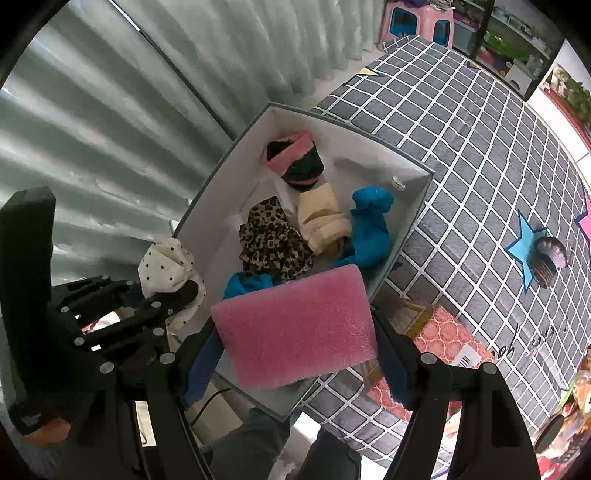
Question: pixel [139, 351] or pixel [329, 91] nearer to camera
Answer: Pixel [139, 351]

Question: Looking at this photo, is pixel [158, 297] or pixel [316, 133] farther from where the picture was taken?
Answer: Pixel [316, 133]

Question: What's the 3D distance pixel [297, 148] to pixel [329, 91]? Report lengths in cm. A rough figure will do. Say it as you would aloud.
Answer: Ninety-eight centimetres

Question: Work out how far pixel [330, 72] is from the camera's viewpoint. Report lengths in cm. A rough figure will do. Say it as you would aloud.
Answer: Ninety-one centimetres

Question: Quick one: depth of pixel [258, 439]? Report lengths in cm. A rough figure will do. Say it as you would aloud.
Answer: Thirty-four centimetres

